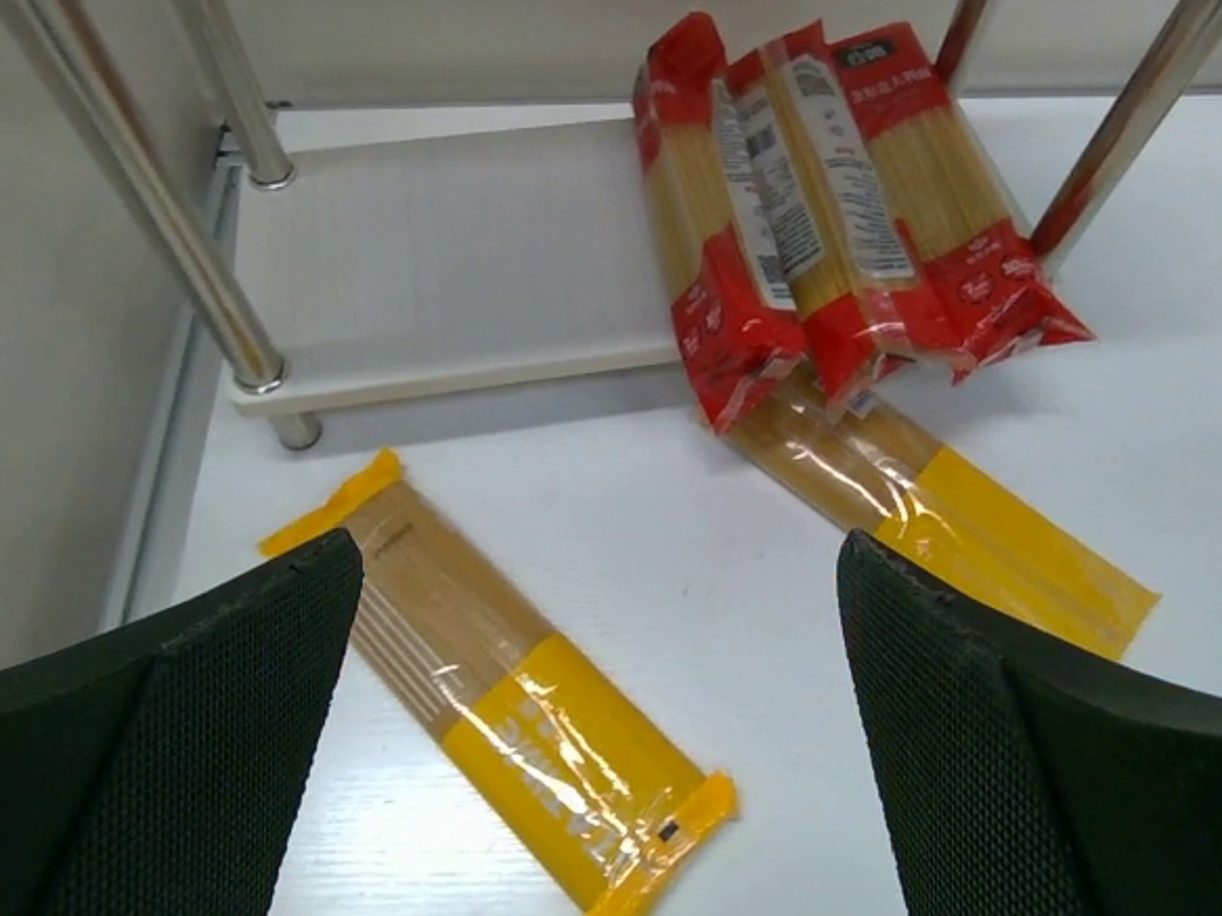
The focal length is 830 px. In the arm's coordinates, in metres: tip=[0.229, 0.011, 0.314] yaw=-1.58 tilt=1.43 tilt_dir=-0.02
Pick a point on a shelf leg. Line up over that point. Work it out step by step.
Shelf leg: pixel (1141, 84)
Going straight down, the gripper lands at: (598, 791)
Gap right in the image: about 0.249 m
Gap up in the image: about 0.283 m
Image right, in the arm's axes = (cos(yaw), sin(yaw)) = (cos(-1.58), sin(-1.58)) = (-0.009, -1.000)
Image up, in the arm's axes = (-sin(yaw), cos(yaw)) = (1.000, -0.009)
Move = gap right * image right + gap up * image up = 0.249 * (-0.009, -1.000) + 0.283 * (1.000, -0.009) = (0.281, -0.252) m
Goal = tip + move = (0.229, 0.011) + (0.281, -0.252) = (0.510, -0.241) m
Distance to move = sqrt(0.281^2 + (-0.252)^2) = 0.377 m
Lined up to begin with (within 0.02 m)? 0.377 >= 0.02, so no
